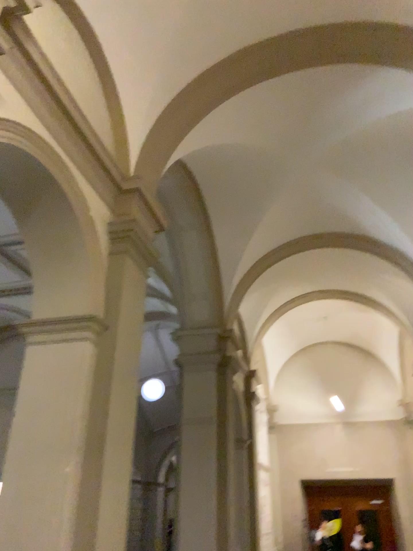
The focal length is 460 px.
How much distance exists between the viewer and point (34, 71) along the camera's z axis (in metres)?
3.33

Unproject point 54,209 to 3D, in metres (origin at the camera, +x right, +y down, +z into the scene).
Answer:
(-1.29, -0.55, 3.86)

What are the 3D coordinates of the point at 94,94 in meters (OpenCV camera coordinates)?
(-1.11, -1.77, 4.55)

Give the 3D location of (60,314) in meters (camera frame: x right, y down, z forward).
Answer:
(-1.28, 0.35, 4.02)

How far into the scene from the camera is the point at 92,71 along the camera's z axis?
4547 mm

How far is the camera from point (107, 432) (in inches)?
148

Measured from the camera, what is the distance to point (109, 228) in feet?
14.1

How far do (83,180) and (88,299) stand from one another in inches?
40.7

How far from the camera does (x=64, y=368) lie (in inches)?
148

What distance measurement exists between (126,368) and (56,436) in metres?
0.83

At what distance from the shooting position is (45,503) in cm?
329

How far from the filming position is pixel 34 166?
11.3 ft

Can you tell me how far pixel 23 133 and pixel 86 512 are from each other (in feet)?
9.11

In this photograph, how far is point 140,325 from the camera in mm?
4465

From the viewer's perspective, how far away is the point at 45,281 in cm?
409
